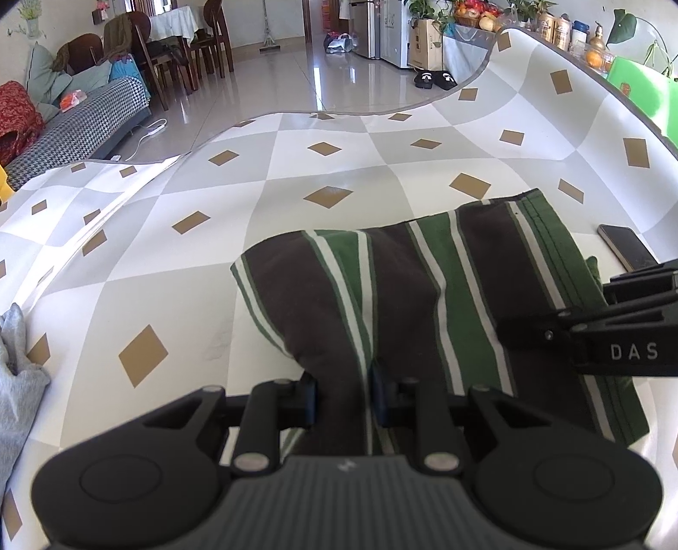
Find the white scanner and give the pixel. I can't answer that: there isn't a white scanner in the photo.
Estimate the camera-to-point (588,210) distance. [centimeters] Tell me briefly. Roughly 33.4 cm.
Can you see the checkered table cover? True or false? true
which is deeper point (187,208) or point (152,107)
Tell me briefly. Point (152,107), by depth.
